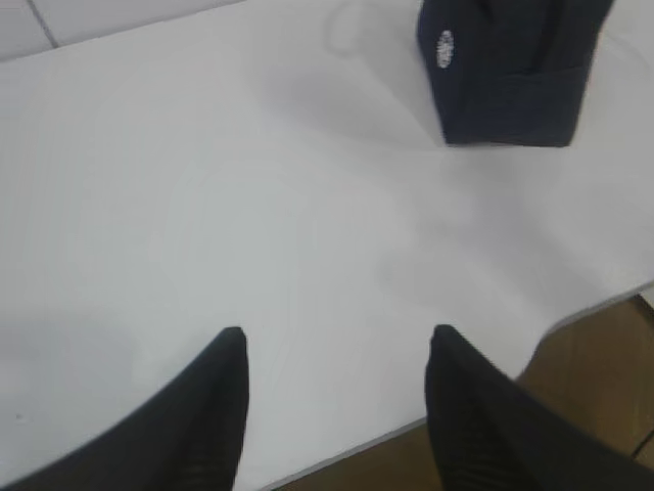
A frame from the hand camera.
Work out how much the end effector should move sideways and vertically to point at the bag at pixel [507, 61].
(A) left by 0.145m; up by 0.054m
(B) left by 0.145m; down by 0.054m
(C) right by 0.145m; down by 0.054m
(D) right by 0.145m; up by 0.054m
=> (D) right by 0.145m; up by 0.054m
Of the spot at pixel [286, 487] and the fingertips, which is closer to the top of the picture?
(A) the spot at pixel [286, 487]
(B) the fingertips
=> (B) the fingertips
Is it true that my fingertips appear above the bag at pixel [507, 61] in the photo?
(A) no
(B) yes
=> (A) no
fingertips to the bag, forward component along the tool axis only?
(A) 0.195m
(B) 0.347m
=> (B) 0.347m
